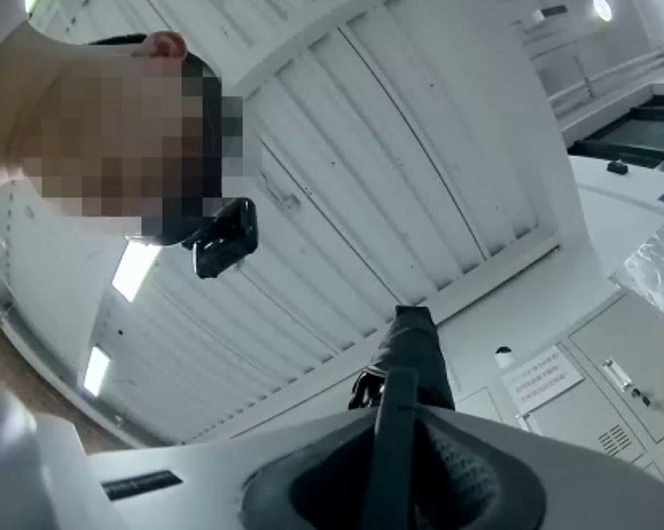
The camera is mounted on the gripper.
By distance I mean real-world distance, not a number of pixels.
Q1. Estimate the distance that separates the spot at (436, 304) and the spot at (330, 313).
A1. 0.813 m

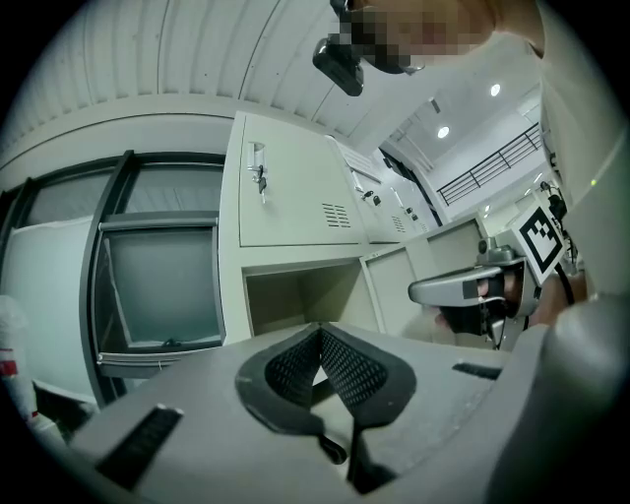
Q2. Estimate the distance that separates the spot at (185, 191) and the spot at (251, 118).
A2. 1.052 m

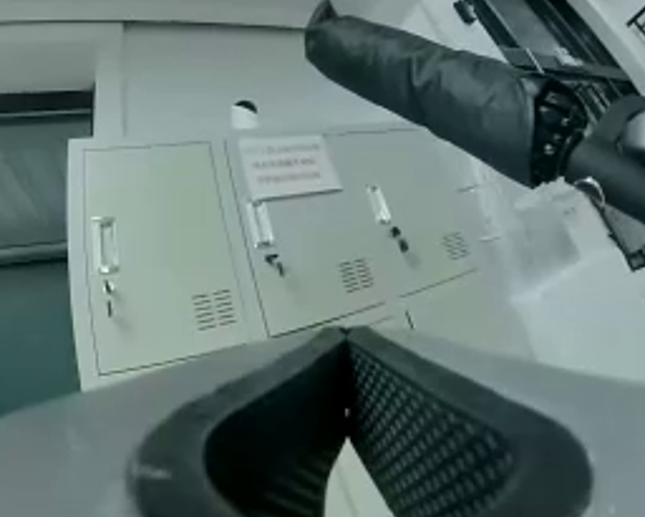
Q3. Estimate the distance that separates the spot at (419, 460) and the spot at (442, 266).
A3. 0.849 m

